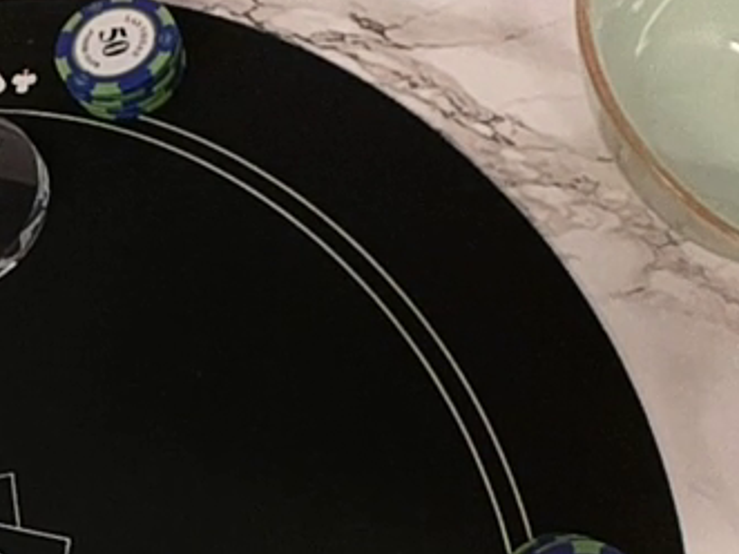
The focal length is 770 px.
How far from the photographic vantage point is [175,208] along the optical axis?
0.753 feet

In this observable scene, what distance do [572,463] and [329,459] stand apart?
70 millimetres

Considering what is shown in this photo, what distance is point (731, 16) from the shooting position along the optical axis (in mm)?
221

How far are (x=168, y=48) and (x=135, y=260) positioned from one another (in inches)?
2.66

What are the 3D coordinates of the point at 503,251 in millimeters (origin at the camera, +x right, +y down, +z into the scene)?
(40, -8, 230)

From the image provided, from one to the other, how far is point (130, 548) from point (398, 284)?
10.7 cm

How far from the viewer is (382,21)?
0.258 metres

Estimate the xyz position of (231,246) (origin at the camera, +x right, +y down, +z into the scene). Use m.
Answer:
(-0.041, -0.009, 0.226)

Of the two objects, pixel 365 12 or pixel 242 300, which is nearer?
pixel 242 300

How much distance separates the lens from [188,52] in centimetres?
24.8

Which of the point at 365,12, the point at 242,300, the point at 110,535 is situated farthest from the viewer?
the point at 365,12

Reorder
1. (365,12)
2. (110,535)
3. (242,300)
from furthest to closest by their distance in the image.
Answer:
(365,12) > (242,300) > (110,535)

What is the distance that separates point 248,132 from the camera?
0.784ft

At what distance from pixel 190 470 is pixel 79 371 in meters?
0.044

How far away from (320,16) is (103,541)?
0.603 feet

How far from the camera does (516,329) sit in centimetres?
22.3

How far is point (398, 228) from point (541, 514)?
9.3 cm

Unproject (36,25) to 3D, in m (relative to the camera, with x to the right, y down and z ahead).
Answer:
(-0.116, -0.093, 0.251)

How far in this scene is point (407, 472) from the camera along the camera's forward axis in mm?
208

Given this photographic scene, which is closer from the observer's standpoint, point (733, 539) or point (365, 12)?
point (733, 539)

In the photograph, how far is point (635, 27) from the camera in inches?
8.41

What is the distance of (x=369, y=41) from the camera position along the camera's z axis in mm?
255

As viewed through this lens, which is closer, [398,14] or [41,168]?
[41,168]
